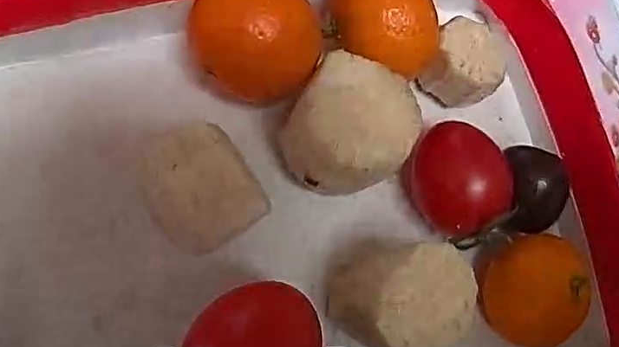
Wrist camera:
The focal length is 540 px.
Using the wrist camera's axes, express the position of the pale chunk located at (x=199, y=192) relative to the orange located at (x=253, y=32) as left/right, up/down and forward/back distances. [millimeters] left by 12 mm / down by 39 mm / back by 3 mm
In the robot's view, is the pale chunk narrower than 10 mm? no
